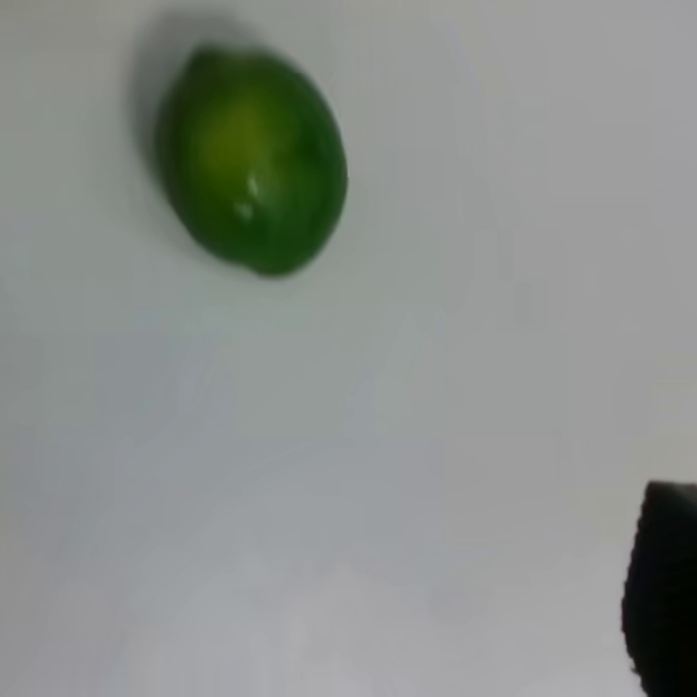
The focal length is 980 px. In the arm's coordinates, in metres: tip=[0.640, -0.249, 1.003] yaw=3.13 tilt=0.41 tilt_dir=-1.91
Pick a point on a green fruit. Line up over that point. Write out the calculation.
Green fruit: pixel (251, 156)
Spot straight below the gripper: (151, 390)
Offset right in the image ≈ 0.030 m
Offset up in the image ≈ 0.081 m
Image right, in the arm's axes = (cos(yaw), sin(yaw)) = (cos(3.13), sin(3.13)) = (-1.000, 0.012)
Image up, in the arm's axes = (-sin(yaw), cos(yaw)) = (-0.012, -1.000)
Move = offset right * image right + offset up * image up = 0.030 * (-1.000, 0.012) + 0.081 * (-0.012, -1.000) = (-0.031, -0.081) m
Goal = tip + move = (0.640, -0.249) + (-0.031, -0.081) = (0.609, -0.330) m
Distance to move = sqrt((-0.031)^2 + (-0.081)^2) = 0.087 m
Lined up before the move (within 0.02 m)? 0.087 >= 0.02, so no
